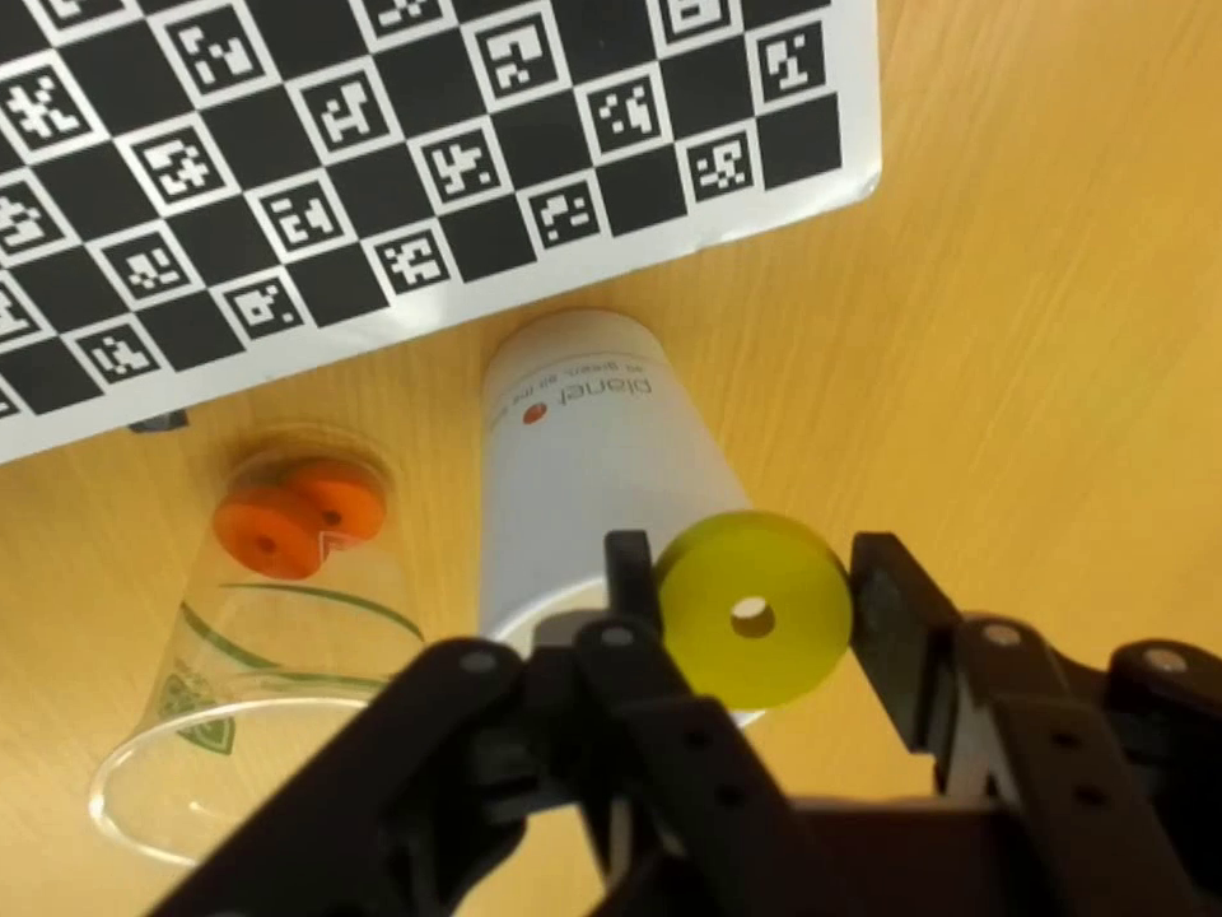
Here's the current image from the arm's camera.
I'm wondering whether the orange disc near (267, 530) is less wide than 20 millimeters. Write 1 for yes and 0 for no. 0
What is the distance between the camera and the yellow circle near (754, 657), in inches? around 7 inches
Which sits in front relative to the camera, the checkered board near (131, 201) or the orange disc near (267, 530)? the checkered board
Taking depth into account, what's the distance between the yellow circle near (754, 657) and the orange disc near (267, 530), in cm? around 17 centimeters
